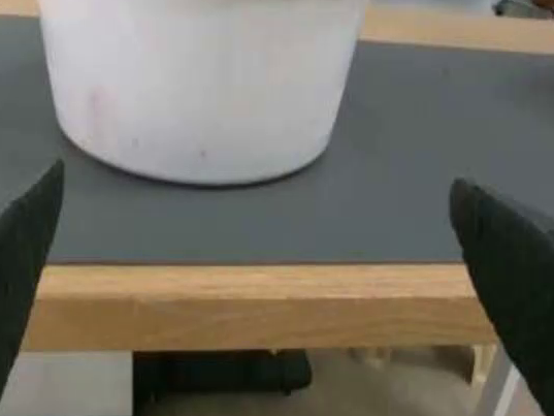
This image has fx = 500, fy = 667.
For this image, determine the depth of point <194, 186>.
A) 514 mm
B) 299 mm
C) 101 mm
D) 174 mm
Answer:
B
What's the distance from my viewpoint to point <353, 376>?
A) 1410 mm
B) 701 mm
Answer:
A
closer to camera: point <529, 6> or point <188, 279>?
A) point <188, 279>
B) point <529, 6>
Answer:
A
